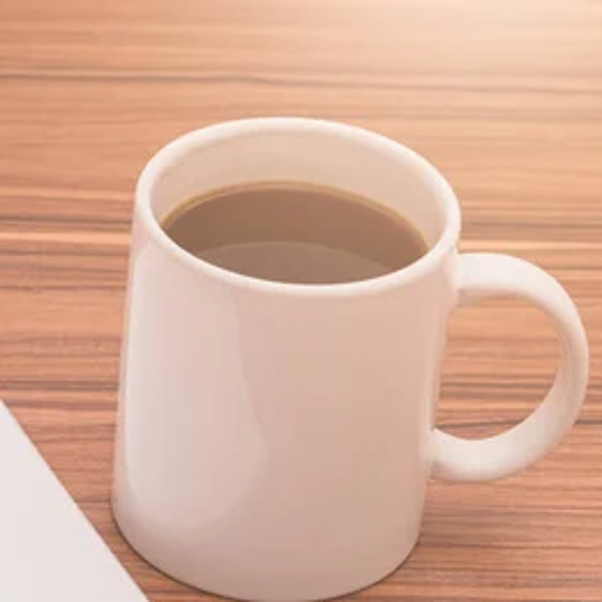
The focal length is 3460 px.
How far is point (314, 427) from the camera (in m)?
0.85
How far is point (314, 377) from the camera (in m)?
0.84
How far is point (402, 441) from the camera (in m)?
0.87
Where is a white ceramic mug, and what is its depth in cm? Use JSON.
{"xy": [303, 377], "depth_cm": 84.5}
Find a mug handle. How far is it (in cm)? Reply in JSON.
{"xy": [559, 393], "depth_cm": 88.3}
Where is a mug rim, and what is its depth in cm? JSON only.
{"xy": [305, 128], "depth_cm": 89.1}
